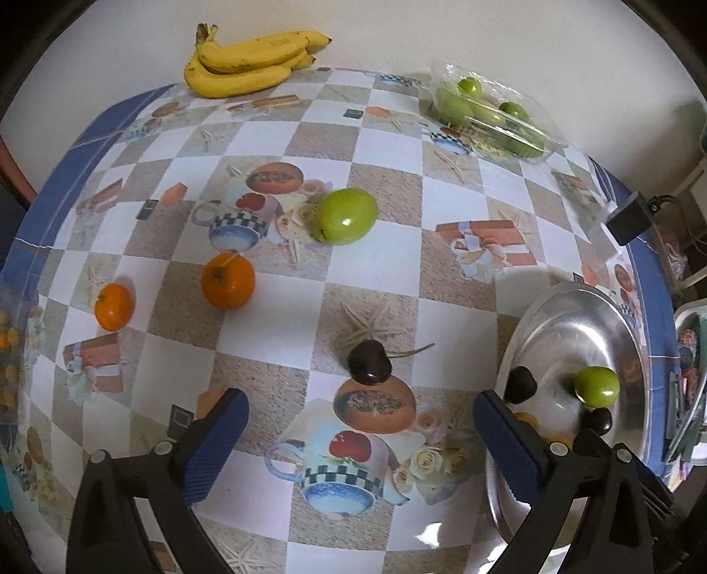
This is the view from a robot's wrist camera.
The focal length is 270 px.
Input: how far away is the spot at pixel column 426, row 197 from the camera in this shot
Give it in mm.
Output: 220 mm
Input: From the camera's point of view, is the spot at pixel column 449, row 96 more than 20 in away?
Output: no
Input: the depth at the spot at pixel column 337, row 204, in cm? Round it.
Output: 17 cm
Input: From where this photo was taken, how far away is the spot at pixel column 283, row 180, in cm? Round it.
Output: 21 cm
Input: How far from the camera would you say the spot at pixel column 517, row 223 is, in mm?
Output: 227 mm
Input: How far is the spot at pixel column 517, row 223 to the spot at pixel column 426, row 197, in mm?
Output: 99 mm
